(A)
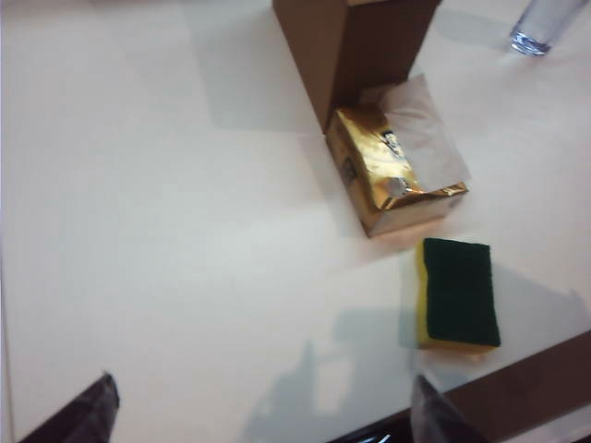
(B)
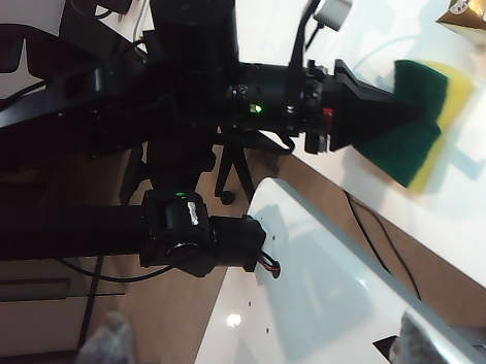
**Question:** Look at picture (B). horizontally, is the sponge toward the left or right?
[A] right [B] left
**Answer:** A

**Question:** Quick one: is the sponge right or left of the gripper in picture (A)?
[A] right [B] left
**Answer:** A

